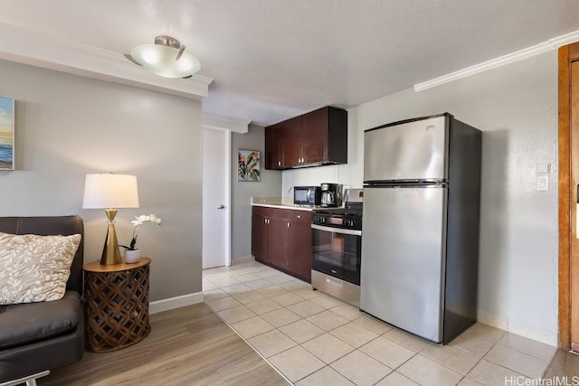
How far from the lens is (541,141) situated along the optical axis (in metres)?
2.11

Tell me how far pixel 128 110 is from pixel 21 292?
1601 millimetres

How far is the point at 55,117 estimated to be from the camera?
7.12 feet

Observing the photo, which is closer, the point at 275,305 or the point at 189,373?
the point at 189,373

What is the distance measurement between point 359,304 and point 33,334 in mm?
2367

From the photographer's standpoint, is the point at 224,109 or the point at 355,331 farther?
the point at 224,109

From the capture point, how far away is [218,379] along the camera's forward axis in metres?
1.69

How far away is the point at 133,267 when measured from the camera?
2.08 meters

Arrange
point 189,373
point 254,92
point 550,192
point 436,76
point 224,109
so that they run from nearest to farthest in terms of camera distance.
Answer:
point 189,373 < point 550,192 < point 436,76 < point 254,92 < point 224,109

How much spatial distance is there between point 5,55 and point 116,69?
67 cm

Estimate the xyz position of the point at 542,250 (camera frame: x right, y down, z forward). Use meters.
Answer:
(1.94, 0.45, 2.09)

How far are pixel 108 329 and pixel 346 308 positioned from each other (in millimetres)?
2037

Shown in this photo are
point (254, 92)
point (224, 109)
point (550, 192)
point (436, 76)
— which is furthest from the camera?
point (224, 109)

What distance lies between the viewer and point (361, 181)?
11.4 ft

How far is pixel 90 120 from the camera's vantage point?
230 centimetres

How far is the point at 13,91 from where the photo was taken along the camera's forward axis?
6.66ft

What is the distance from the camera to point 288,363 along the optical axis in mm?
1840

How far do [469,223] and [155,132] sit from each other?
2950 millimetres

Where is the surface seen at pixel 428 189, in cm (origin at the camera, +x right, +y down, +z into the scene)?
(106, -3, 207)

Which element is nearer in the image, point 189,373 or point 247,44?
point 189,373

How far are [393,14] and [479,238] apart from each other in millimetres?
1972

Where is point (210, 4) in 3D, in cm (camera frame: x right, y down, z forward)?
(-48, -115, 166)

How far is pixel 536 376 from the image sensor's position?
169cm
